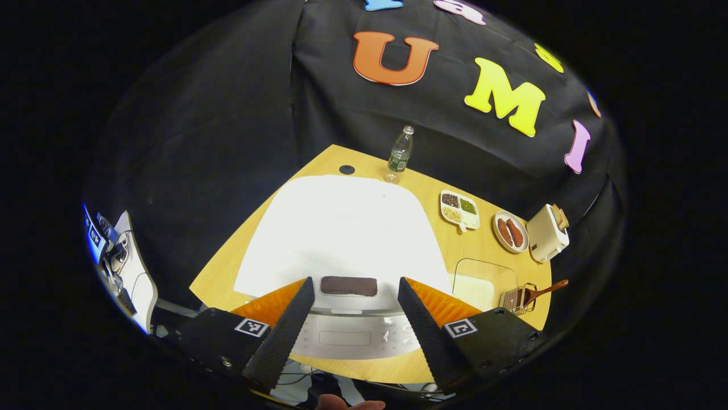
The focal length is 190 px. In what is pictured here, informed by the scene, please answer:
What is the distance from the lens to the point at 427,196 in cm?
56.2

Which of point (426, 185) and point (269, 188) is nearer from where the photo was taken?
point (426, 185)

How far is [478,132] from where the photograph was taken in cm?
53.1

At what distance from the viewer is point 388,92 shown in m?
0.535

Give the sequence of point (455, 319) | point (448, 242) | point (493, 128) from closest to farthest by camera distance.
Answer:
point (455, 319) → point (448, 242) → point (493, 128)

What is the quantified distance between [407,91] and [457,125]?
0.231 metres

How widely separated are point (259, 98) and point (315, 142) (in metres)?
0.360

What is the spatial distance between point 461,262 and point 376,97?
2.191 feet

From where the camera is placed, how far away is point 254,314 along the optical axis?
7.9 centimetres

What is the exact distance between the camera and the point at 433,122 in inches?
22.25

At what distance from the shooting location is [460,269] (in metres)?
0.351

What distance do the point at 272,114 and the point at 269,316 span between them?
0.770 m

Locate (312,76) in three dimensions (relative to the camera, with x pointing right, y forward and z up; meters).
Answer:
(-0.207, 0.531, 0.603)

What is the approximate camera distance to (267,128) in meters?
0.598

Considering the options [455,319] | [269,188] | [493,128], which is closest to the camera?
[455,319]

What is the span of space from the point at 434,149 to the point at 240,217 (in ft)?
2.985

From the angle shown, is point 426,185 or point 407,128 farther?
point 426,185

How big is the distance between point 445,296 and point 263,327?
12.4 cm

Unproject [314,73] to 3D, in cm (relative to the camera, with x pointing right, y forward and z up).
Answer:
(-19.6, 51.8, 60.9)

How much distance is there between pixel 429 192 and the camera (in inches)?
22.76

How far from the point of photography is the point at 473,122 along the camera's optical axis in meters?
0.513

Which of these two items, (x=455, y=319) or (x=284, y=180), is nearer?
(x=455, y=319)

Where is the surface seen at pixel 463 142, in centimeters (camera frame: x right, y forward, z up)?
(38.5, 57.7, 28.4)
